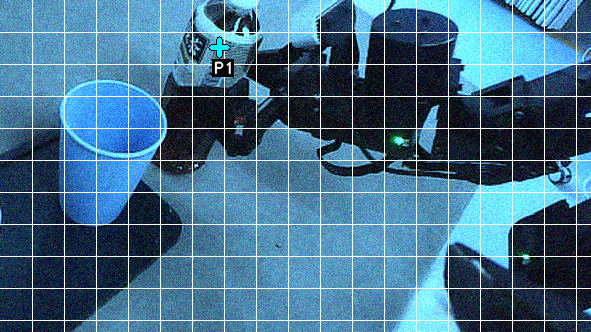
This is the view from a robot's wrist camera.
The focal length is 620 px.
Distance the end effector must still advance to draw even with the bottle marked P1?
Approx. 41 centimeters

